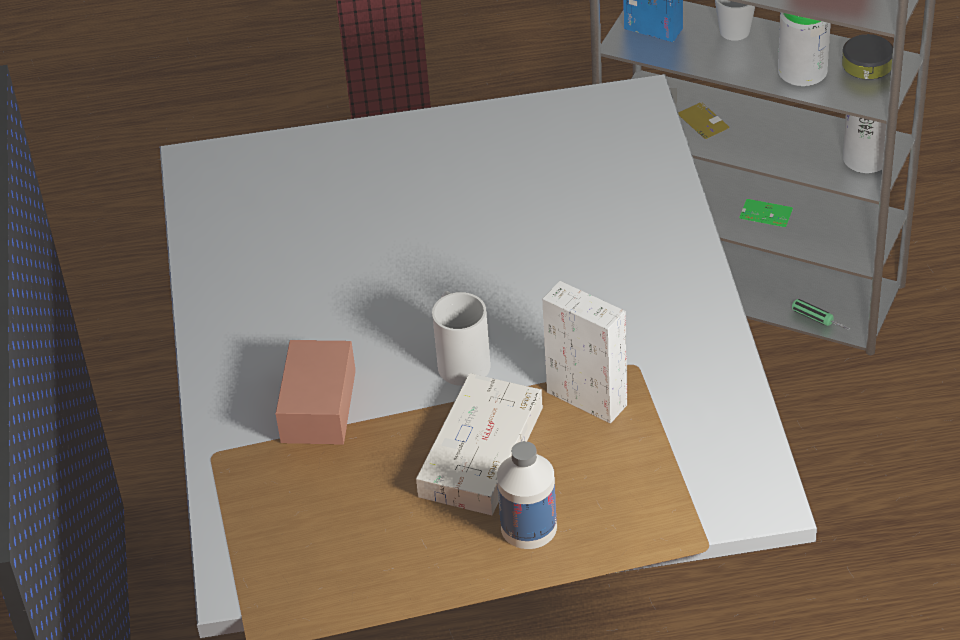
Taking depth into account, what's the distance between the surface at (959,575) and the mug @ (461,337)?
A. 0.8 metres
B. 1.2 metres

B. 1.2 metres

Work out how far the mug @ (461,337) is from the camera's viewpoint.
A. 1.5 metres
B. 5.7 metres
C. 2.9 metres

C. 2.9 metres

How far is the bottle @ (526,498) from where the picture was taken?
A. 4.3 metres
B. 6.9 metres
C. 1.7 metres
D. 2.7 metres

D. 2.7 metres

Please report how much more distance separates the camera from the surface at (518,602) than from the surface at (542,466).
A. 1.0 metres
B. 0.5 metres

A. 1.0 metres

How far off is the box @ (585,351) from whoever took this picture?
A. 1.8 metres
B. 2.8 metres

B. 2.8 metres

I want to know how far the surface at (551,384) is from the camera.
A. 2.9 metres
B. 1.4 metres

A. 2.9 metres

